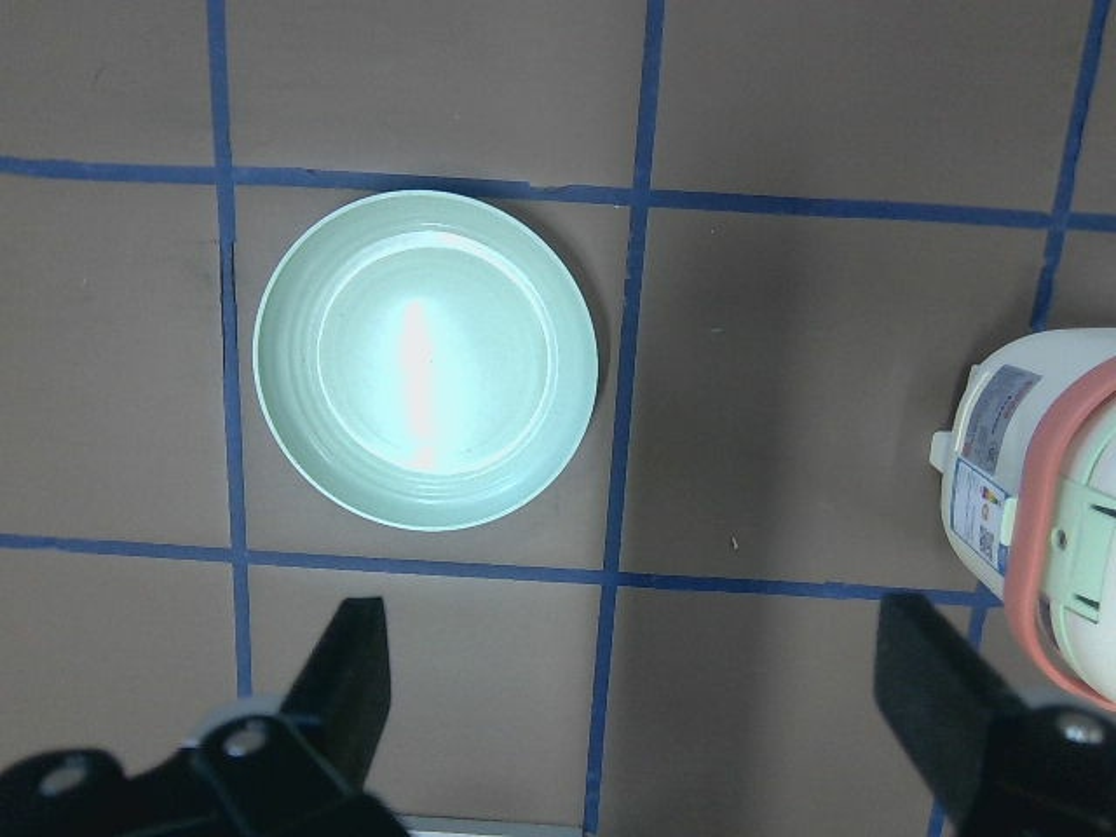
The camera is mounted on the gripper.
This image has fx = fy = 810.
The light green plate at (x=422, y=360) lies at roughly 48.8 cm from the camera.
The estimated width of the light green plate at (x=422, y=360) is 20.5 cm.
